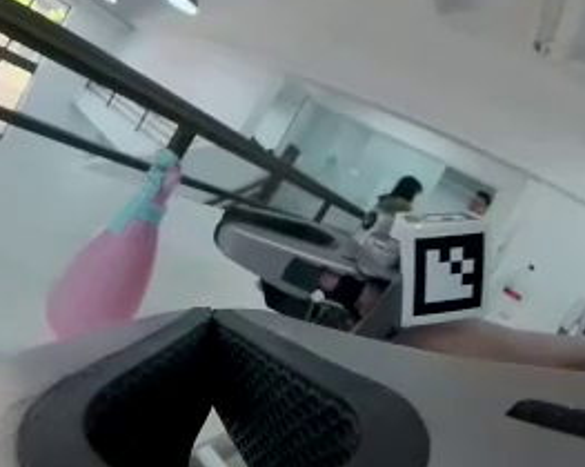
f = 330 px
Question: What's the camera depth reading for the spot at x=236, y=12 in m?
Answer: Around 4.93 m.

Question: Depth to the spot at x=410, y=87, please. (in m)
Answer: Around 3.99 m.

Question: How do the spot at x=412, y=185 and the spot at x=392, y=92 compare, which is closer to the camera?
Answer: The spot at x=412, y=185.

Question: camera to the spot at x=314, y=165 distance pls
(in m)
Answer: Around 6.39 m.

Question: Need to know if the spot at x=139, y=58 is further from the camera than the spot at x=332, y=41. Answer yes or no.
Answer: Yes.

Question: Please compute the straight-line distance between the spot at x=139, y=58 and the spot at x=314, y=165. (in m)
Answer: Around 4.29 m.

